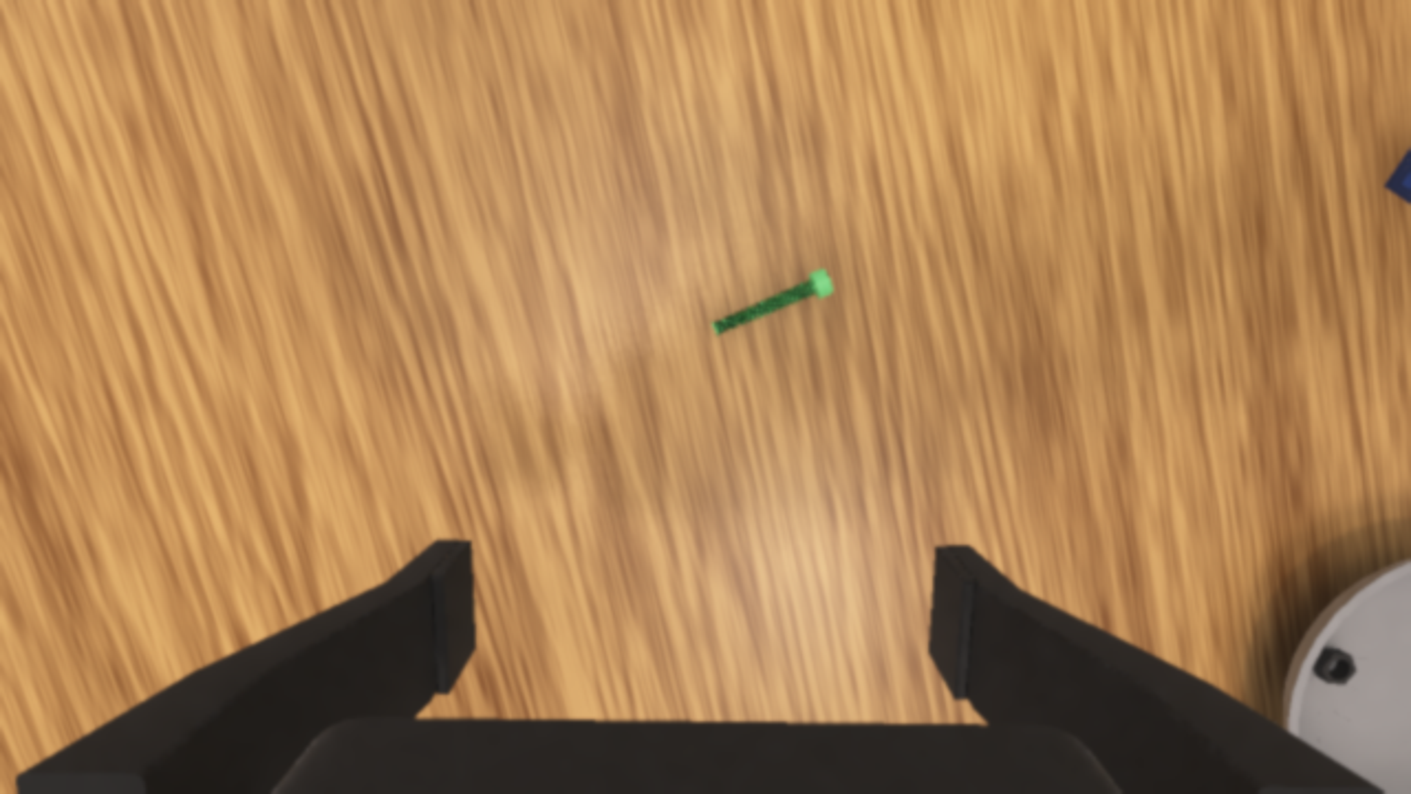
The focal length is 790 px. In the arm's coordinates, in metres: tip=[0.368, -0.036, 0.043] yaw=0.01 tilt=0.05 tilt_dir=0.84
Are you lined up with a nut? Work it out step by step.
Nut: pixel (1339, 671)
Going straight down, the gripper lands at: (694, 482)
Offset right in the picture ≈ 0.199 m
Offset up in the picture ≈ -0.057 m
Picture right, in the arm's axes = (cos(yaw), sin(yaw)) = (cos(0.01), sin(0.01)) = (1.000, 0.010)
Picture up, in the arm's axes = (-sin(yaw), cos(yaw)) = (-0.010, 1.000)
Move = offset right × picture right + offset up × picture up = 0.199 × (1.000, 0.010) + (-0.057) × (-0.010, 1.000) = (0.200, -0.055) m
New position = tip + move = (0.368, -0.036) + (0.200, -0.055) = (0.568, -0.091) m
Length of the move = √(0.200² + (-0.055)²) = 0.207 m
Lined up (within 0.02 m)? 0.207 ≥ 0.02, so no
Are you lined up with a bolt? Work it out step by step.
Bolt: pixel (779, 301)
Going straight down, the gripper lands at: (694, 482)
Offset right in the picture ≈ 0.024 m
Offset up in the picture ≈ 0.055 m
Picture right, in the arm's axes = (cos(yaw), sin(yaw)) = (cos(0.01), sin(0.01)) = (1.000, 0.010)
Picture up, in the arm's axes = (-sin(yaw), cos(yaw)) = (-0.010, 1.000)
Move = offset right × picture right + offset up × picture up = 0.024 × (1.000, 0.010) + 0.055 × (-0.010, 1.000) = (0.023, 0.055) m
New position = tip + move = (0.368, -0.036) + (0.023, 0.055) = (0.391, 0.019) m
Length of the move = √(0.023² + 0.055²) = 0.060 m
Lined up (within 0.02 m)? 0.060 ≥ 0.02, so no
